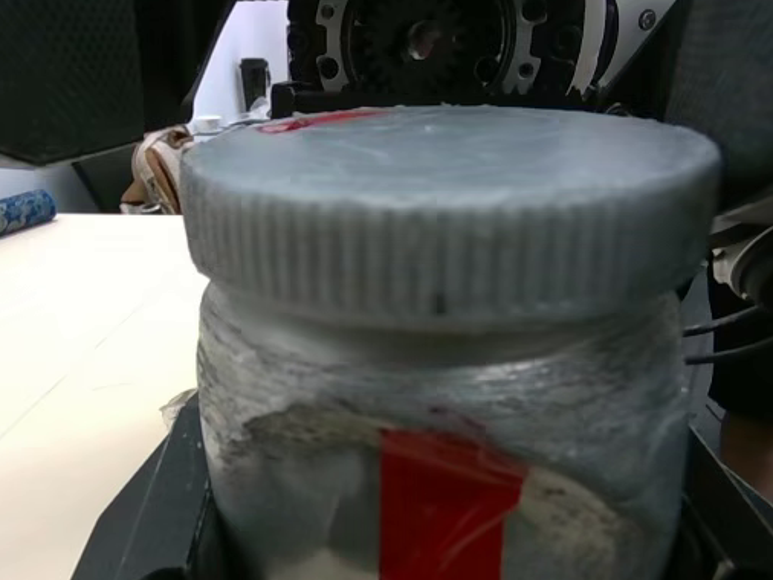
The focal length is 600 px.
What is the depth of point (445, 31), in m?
0.118
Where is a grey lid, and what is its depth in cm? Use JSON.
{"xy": [442, 215], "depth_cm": 4.9}
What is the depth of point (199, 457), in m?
0.071
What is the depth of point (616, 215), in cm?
5.1
